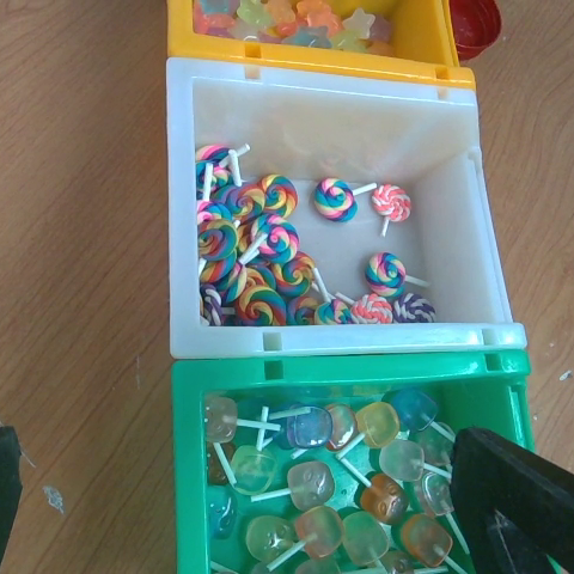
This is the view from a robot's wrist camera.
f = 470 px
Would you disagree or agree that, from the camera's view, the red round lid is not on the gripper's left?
agree
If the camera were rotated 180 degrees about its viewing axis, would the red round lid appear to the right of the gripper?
no
